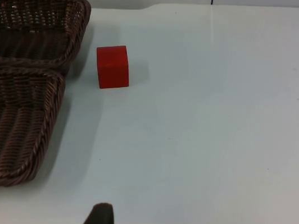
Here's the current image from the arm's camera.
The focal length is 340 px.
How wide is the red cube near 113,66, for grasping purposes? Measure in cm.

4.9 centimetres

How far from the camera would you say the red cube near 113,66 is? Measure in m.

0.540 metres

